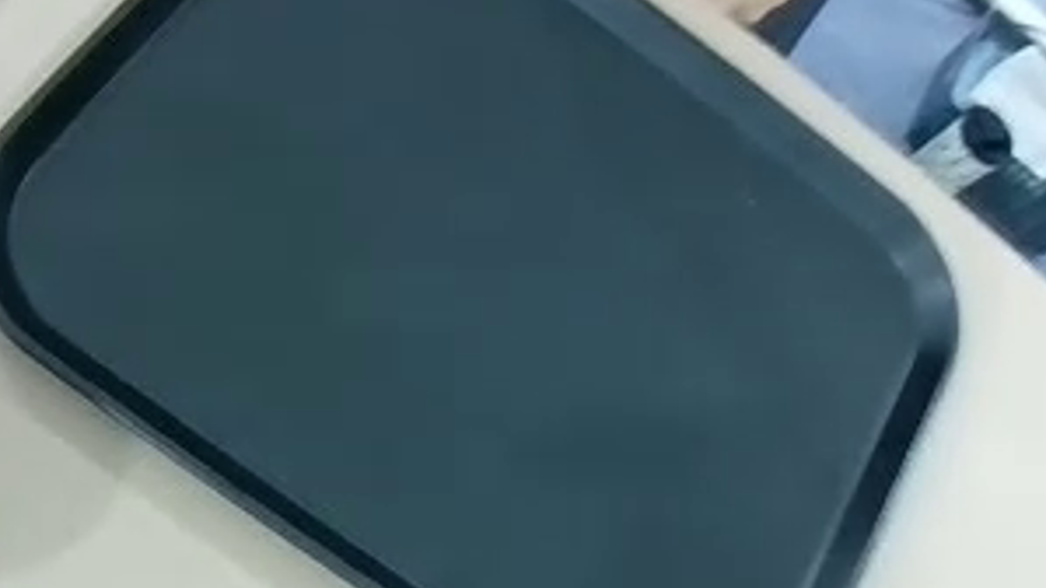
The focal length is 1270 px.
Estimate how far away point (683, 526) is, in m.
0.456
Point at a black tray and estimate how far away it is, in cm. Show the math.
Location: (390, 215)
Edges: (115, 21), (866, 546)
Span in pixels = sqrt((866 - 115)**2 + (546 - 21)**2) = 916 px
Actual span ~ 34.1 cm
Distance from the camera = focal length * actual span / span in pixels = 1270 * 34.1 / 916 = 47.3 cm
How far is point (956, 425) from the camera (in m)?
0.515
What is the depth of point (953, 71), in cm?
168.7
